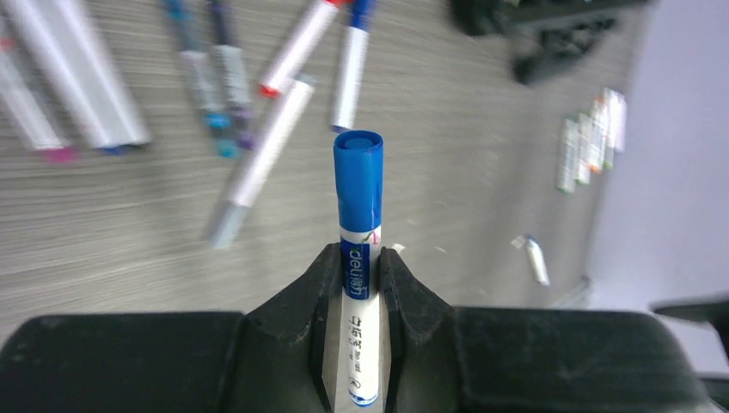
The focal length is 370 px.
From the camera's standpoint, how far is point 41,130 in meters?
0.16

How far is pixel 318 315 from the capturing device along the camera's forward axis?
0.08m

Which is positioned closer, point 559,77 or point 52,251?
point 52,251

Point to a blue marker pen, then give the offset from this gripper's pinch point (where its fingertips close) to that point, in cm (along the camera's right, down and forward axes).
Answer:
[358,345], offset (0.0, 3.8, 0.2)

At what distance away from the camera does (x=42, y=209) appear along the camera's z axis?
17.7 centimetres

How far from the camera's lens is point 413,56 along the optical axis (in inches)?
11.83

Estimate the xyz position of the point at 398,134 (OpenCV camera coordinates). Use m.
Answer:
(0.029, -0.062, 0.312)

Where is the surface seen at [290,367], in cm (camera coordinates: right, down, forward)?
(-1.0, 2.2, 5.1)

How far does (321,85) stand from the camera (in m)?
0.26

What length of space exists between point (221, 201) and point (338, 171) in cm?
14.2

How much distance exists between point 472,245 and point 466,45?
0.704 feet

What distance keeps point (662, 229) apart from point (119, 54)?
77.9cm

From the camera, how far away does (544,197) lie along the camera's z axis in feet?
1.69

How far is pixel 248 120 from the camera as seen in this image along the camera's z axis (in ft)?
0.73

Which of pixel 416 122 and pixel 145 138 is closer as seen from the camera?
pixel 145 138

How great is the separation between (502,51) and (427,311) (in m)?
0.37

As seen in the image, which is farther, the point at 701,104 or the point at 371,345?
the point at 701,104

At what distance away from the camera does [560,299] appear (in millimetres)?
664
